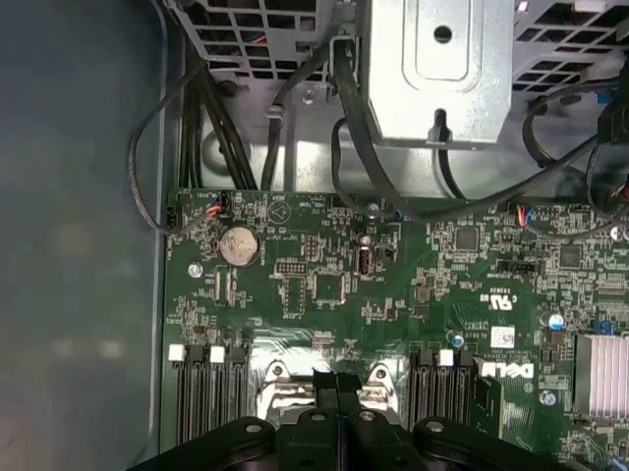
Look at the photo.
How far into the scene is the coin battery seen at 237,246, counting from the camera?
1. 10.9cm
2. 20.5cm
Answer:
2
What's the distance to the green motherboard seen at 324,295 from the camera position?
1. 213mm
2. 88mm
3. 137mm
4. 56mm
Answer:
1
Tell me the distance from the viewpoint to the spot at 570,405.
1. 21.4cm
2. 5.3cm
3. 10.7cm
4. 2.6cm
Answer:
1
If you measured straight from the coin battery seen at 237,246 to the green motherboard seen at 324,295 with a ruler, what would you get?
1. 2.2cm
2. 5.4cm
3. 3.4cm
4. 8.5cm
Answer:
2
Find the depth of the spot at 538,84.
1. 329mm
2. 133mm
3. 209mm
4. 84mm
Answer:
3
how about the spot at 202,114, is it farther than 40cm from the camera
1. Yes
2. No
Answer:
2
